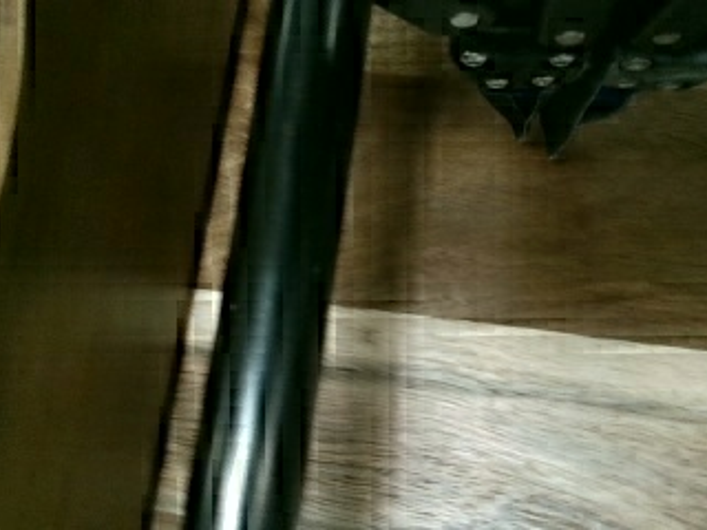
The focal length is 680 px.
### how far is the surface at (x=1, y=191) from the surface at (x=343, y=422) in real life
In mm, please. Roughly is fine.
102 mm

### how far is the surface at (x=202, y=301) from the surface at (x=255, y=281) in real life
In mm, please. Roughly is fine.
77 mm

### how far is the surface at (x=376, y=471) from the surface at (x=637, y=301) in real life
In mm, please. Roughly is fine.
84 mm

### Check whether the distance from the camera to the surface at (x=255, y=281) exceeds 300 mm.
no

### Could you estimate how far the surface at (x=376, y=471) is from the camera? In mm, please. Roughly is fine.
186 mm

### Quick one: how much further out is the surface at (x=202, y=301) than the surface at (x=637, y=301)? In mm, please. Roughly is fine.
32 mm

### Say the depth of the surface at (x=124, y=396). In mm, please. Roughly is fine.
182 mm

